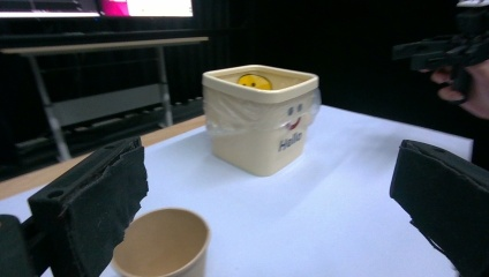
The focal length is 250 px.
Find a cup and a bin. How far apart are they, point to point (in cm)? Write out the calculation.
Cup: at (162, 249), depth ≈ 23.7 cm
Bin: at (260, 112), depth ≈ 36.6 cm
Gap across the image ≈ 17.6 cm
Depth gap = 36.6 - 23.7 = 12.9 cm
Distance = √(gap across the image² + depth gap²) = √(17.6² + 12.9²) = 21.8 cm
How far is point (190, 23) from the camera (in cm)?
217.1
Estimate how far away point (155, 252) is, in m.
0.235
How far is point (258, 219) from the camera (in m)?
0.328
